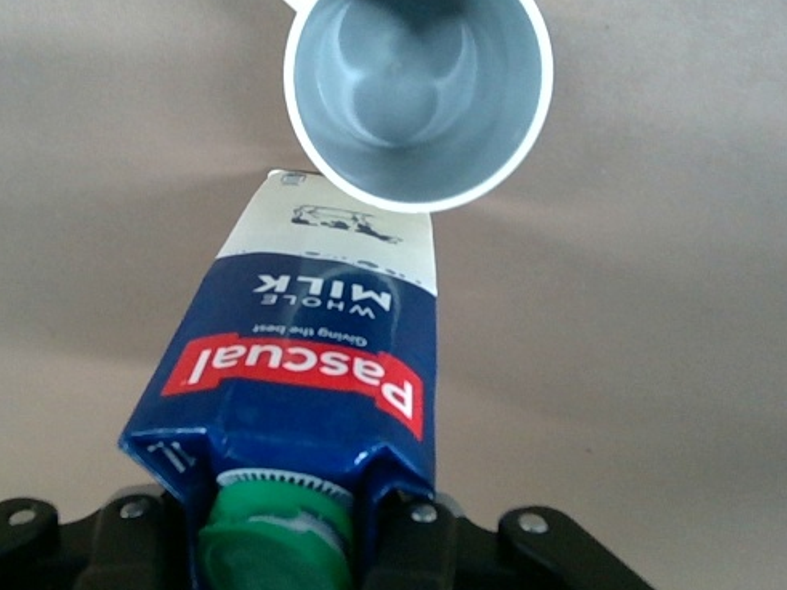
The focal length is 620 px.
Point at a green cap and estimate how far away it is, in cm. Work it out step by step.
Location: (274, 539)
Edges: (197, 553), (347, 553)
Size in pixels = 347 − 197 = 150 px
Physical size ≈ 2.8 cm
Depth = focal length × physical size / size in pixels = 620 × 2.8 / 150 = 11.6 cm
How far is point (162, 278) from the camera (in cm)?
31.7
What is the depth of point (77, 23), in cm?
27.8
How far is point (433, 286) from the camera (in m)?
0.185
